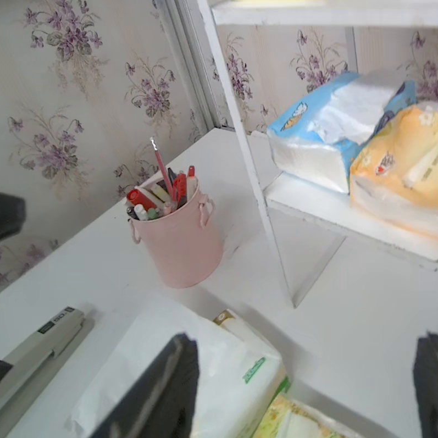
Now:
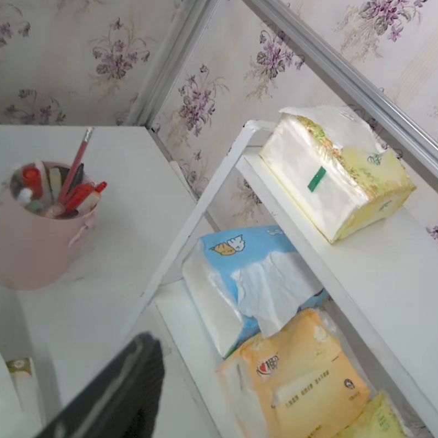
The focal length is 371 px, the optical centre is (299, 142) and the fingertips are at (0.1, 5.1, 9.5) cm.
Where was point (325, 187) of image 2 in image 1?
out of view
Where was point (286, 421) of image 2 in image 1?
[427, 189]
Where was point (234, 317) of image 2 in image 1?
[328, 152]
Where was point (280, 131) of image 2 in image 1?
out of view
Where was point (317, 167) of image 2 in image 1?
out of view
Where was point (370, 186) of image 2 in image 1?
out of view
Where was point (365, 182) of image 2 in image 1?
out of view
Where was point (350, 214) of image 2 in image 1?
out of view
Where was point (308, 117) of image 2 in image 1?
out of view
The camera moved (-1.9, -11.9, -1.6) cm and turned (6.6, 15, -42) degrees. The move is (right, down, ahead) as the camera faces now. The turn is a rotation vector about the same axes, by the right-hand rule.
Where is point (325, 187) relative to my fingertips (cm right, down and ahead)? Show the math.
Same point in image 1: out of view, so can't triangulate
Estimated depth ≈ 26.7 cm
Right of the camera ≈ 1.9 cm
Down from the camera ≈ 3.0 cm
From the fingertips = (right, down, depth) - fingertips = (1.9, 3.0, 26.7) - (0.1, 5.1, 9.5) = (1.8, -2.1, 17.2) cm
Would the fingertips close on that exact spot? no
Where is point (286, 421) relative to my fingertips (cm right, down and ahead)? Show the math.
Same point in image 1: (427, 189)
Lens distortion: small, but non-square pixels can throw off triangulation
Estimated depth ≈ 30.3 cm
Right of the camera ≈ -1.1 cm
Down from the camera ≈ 21.3 cm
From the fingertips = (right, down, depth) - fingertips = (-1.1, 21.3, 30.3) - (0.1, 5.1, 9.5) = (-1.2, 16.2, 20.8) cm
Would the fingertips close on that exact spot? no
